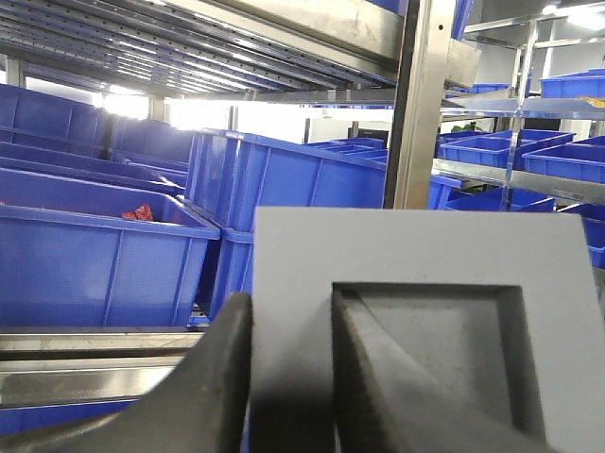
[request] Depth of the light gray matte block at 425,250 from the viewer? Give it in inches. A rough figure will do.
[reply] 5 inches.
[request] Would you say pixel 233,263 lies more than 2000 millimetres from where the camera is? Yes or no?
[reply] No.
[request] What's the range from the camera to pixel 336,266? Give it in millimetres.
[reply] 114 millimetres.
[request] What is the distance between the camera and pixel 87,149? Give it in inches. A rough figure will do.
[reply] 80 inches.
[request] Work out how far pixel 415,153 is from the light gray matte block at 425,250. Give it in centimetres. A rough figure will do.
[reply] 67 centimetres.
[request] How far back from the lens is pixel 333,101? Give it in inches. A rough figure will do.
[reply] 46 inches.
